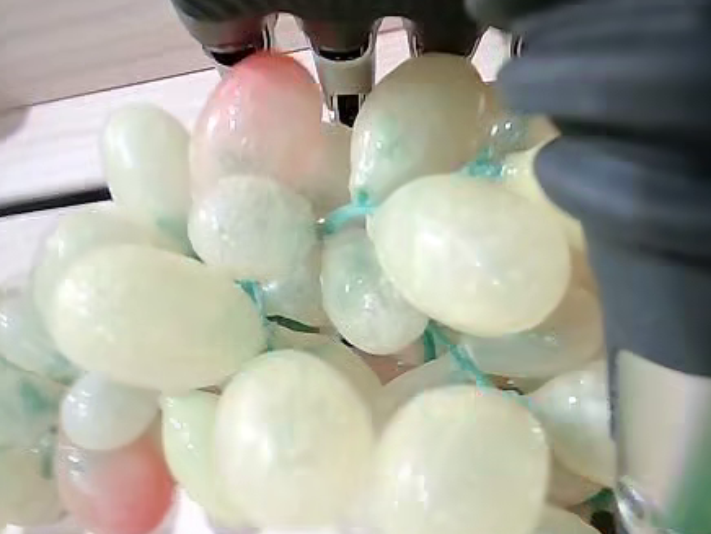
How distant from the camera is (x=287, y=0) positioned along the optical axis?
87 millimetres

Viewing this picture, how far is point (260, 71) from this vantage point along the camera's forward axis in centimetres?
11.0

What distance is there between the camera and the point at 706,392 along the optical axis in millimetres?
59

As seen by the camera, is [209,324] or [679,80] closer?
[679,80]

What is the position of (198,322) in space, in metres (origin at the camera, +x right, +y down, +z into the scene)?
(-0.032, 0.011, 0.103)

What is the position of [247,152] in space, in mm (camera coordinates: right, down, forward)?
(-22, -23, 109)

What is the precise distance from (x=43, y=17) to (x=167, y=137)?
19.2 centimetres

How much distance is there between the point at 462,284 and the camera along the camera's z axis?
84mm

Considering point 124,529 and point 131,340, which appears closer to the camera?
point 131,340

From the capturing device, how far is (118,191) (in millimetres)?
122

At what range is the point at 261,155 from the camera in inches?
4.30

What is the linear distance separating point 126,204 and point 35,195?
14.1 cm

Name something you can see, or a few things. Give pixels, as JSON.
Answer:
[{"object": "grapes", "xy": [292, 423]}]

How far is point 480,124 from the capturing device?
99 mm

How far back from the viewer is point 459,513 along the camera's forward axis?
78mm

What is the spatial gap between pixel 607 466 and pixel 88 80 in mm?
287

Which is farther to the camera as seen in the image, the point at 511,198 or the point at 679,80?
the point at 511,198

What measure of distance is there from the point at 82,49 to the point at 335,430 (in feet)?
0.847
